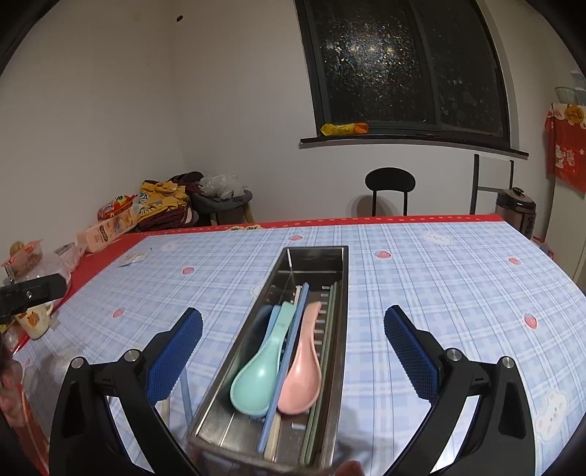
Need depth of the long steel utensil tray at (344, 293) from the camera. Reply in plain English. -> The long steel utensil tray at (344, 293) lies at roughly 23 centimeters from the camera.
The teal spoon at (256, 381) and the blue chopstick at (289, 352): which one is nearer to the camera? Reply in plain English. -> Depth-wise, of the teal spoon at (256, 381) and the blue chopstick at (289, 352), the nearer is the teal spoon.
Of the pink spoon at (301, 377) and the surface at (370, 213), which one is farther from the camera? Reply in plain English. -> When the surface at (370, 213) and the pink spoon at (301, 377) are compared by camera distance, the farther is the surface at (370, 213).
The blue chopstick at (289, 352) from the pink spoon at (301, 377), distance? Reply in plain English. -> Taking depth into account, the blue chopstick at (289, 352) and the pink spoon at (301, 377) are 3 centimeters apart.
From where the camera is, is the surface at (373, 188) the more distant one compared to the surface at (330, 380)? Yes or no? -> yes
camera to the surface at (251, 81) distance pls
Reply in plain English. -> The surface at (251, 81) appears at a camera distance of 102 centimeters.
